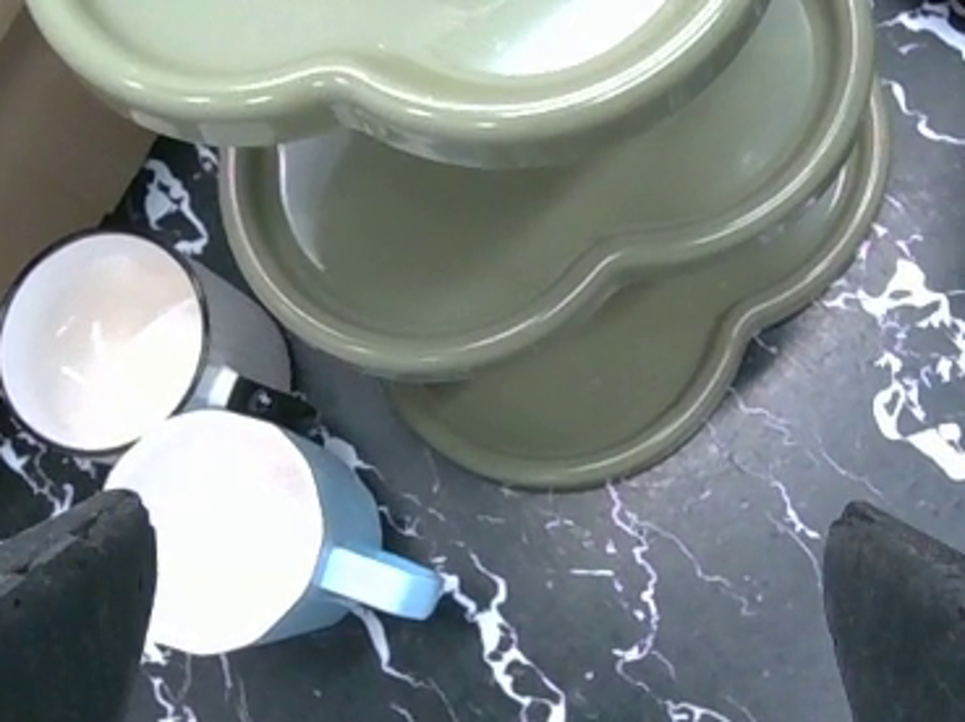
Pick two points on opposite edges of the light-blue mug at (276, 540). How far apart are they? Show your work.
Actual size ≈ 7.3 cm
Edge pixels: (256, 422), (292, 633)
Size in pixels = √((292 - 256)² + (633 - 422)²) = 214 px
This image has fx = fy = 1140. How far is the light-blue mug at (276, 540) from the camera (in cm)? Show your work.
Depth = focal length · actual size / size in pixels = 1140 · 7.3 / 214 = 38.9 cm
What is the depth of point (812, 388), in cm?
46.6
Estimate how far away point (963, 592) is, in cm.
10.5
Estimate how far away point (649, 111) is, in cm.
23.7
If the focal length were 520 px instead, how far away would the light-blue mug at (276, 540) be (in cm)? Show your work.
Depth = focal length · actual size / size in pixels = 520 · 7.3 / 214 = 17.7 cm
